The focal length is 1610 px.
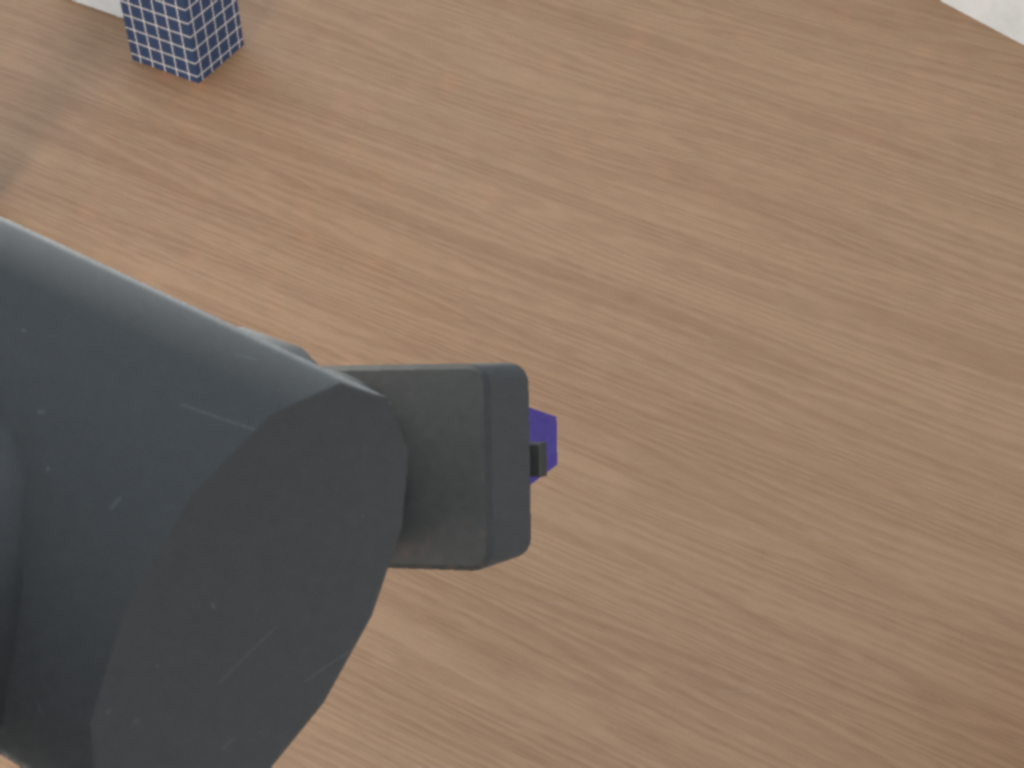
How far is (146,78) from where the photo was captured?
2454 millimetres

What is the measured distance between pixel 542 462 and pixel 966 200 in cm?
189.7

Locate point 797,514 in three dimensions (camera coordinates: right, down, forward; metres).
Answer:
(0.329, 0.151, 1.859)

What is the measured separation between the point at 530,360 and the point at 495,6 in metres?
0.795

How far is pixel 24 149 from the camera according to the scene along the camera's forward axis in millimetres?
2337

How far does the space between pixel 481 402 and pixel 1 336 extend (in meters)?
0.158

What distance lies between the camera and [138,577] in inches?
11.04

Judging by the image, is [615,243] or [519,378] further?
[615,243]

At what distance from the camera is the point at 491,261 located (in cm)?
216.2

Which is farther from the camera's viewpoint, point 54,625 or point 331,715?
point 331,715

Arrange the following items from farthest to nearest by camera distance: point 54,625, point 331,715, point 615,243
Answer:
point 615,243 > point 331,715 > point 54,625

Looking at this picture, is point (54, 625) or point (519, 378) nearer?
point (54, 625)

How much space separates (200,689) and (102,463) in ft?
0.174

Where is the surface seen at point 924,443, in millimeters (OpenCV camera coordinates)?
(495, 71, 1932)

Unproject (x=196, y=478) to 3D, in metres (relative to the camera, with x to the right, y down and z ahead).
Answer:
(-0.056, 0.017, 0.286)

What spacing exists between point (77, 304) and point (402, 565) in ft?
0.511

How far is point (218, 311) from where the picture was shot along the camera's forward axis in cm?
210.0

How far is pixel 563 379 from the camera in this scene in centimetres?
201.1

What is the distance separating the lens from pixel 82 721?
0.285m

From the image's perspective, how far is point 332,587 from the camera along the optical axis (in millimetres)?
348

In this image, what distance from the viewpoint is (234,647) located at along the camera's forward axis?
1.049 feet

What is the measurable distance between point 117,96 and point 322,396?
7.309 ft

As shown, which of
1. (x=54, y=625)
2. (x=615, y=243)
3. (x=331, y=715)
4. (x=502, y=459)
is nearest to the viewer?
(x=54, y=625)
